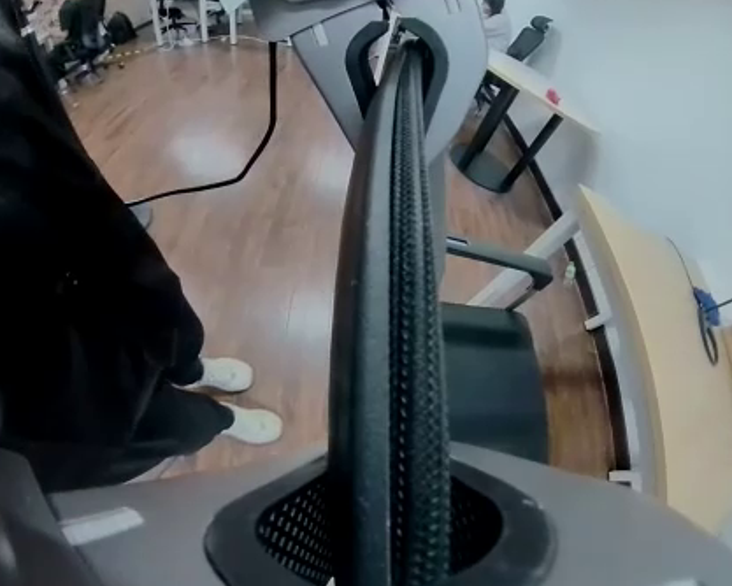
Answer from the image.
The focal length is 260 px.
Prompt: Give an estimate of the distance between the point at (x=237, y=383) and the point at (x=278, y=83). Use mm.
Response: Roughly 2363 millimeters.

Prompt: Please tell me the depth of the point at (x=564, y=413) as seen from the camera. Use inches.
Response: It's 43.3 inches away.

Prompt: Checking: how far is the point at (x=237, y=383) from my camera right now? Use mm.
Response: Somewhere near 897 millimeters.

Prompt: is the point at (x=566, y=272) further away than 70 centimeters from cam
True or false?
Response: True

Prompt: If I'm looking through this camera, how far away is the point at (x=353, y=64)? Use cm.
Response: Looks like 11.0 centimeters.

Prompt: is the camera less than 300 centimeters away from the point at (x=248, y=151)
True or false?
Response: True

